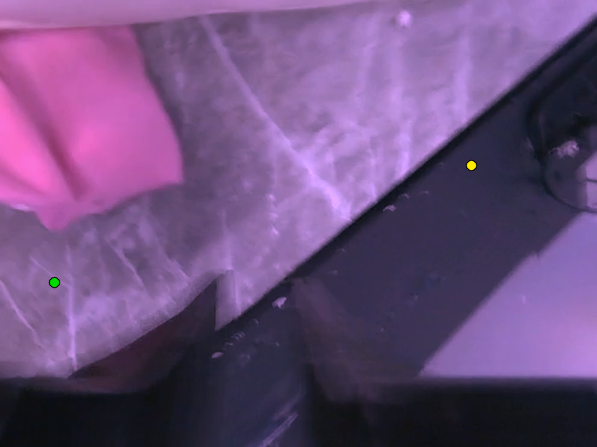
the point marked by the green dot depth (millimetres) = 170
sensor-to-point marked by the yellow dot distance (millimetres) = 283
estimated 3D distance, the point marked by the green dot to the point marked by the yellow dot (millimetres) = 231
